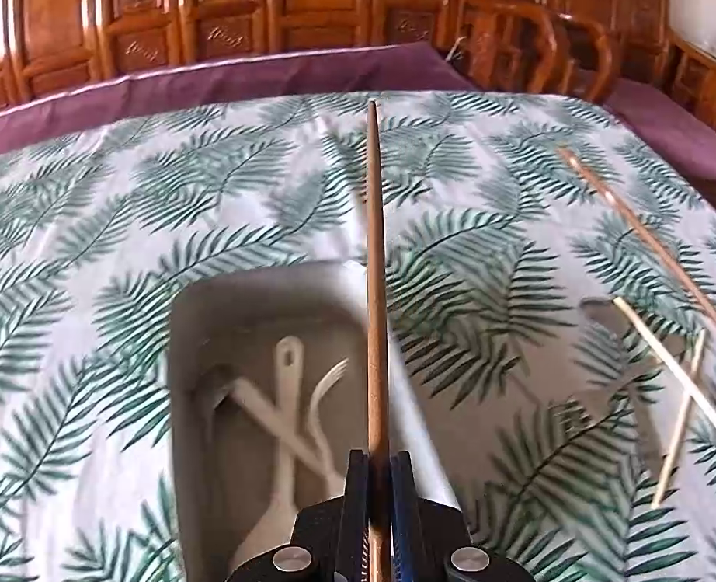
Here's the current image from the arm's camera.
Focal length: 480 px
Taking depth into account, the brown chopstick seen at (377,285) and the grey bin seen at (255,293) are 15 cm apart.
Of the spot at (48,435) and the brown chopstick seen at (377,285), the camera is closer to the brown chopstick seen at (377,285).
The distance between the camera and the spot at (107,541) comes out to 21 cm.
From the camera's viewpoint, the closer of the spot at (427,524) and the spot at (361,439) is the spot at (427,524).
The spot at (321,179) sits 46 cm from the camera.
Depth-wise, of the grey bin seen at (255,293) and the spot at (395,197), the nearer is the grey bin seen at (255,293).
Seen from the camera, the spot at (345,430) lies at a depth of 27 cm.
